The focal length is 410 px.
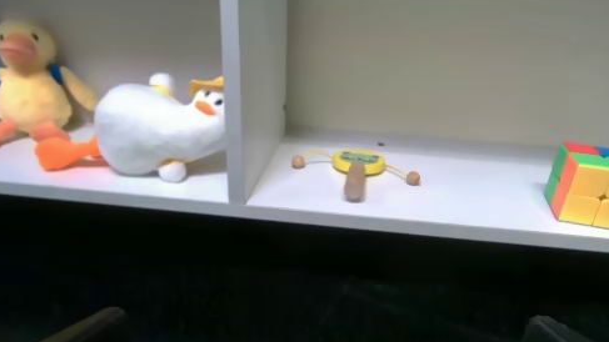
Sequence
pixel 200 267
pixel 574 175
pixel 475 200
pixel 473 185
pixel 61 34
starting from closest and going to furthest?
1. pixel 574 175
2. pixel 475 200
3. pixel 473 185
4. pixel 200 267
5. pixel 61 34

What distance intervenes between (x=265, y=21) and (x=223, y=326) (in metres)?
0.25

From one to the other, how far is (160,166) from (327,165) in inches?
5.83

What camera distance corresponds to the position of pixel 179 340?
311mm

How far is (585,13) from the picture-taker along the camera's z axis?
40.1 cm

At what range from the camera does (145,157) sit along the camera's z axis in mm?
340

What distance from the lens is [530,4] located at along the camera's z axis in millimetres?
407

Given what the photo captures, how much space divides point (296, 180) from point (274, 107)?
86 mm

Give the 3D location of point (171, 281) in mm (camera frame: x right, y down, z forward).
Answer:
(-120, 101, 375)

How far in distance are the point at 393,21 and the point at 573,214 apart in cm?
26.1

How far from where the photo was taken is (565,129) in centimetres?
44.8

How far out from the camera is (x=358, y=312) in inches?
13.37

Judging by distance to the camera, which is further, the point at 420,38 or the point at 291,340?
the point at 420,38

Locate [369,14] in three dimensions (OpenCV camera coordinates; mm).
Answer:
(69, -165, 438)

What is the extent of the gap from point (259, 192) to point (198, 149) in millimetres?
60

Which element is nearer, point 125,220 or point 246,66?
point 246,66

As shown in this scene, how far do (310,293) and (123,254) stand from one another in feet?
0.64

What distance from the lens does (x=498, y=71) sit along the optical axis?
0.44 m

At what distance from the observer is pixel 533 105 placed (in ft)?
1.46

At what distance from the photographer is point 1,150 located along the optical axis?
0.40 m

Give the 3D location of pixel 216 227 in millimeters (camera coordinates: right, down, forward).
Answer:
(-98, 64, 464)

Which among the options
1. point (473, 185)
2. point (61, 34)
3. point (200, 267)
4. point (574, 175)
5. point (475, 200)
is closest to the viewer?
point (574, 175)
